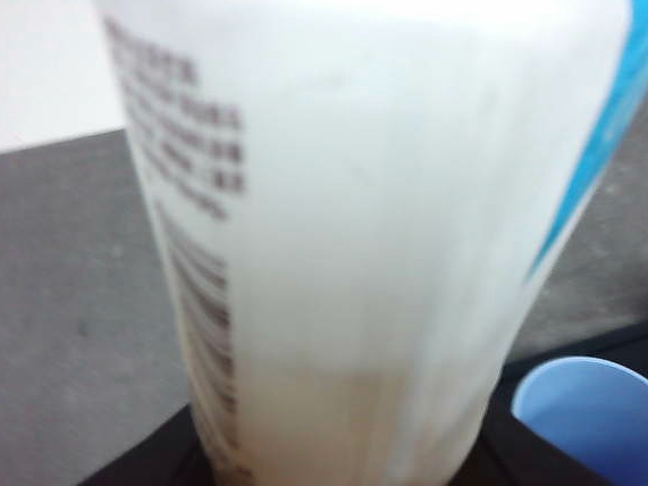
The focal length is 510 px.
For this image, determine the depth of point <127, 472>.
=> 7.7 centimeters
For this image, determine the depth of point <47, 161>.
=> 57.0 centimeters
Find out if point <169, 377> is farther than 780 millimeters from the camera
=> No
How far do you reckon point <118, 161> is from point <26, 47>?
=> 13.2 centimeters
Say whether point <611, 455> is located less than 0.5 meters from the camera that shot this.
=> Yes
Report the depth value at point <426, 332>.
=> 6.0 centimeters
